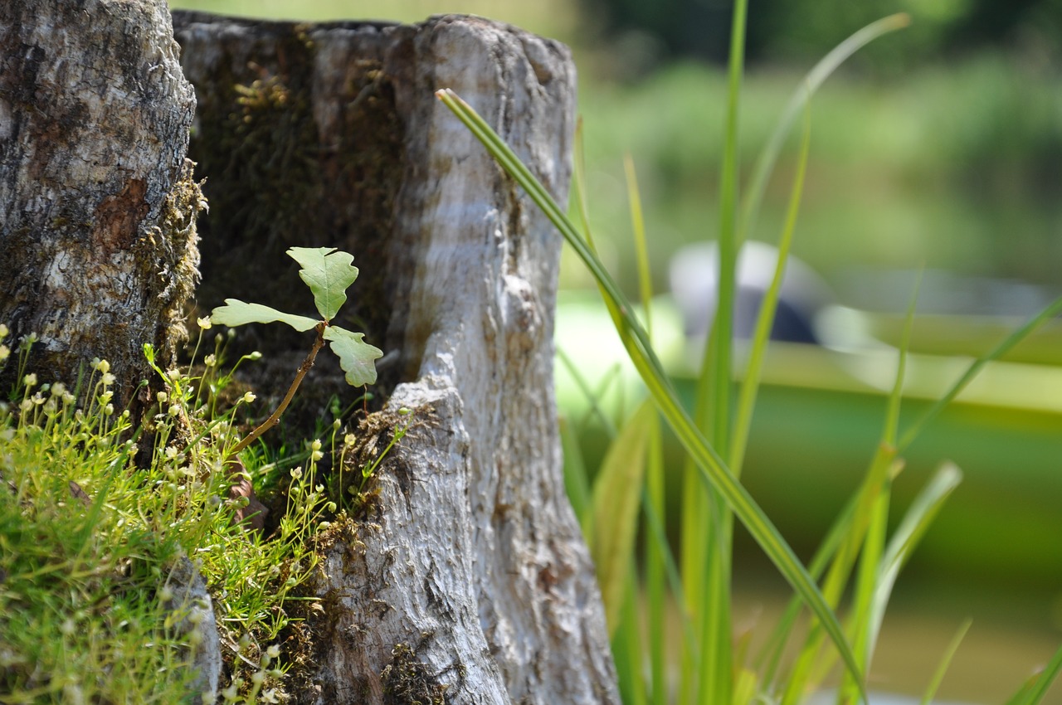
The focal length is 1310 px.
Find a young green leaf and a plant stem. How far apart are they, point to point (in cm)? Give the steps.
Young green leaf: at (257, 315), depth ≈ 45.5 cm
Plant stem: at (287, 396), depth ≈ 46.7 cm
Difference across the image ≈ 3.0 cm
Depth difference = 46.7 - 45.5 = 1.2 cm
Distance = √(difference across the image² + depth difference²) = √(3.0² + 1.2²) = 3.2 cm
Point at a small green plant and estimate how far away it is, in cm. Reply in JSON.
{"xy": [327, 303], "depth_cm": 47.7}
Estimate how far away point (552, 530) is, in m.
0.70
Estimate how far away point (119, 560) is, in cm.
43.0
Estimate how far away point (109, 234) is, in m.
0.50
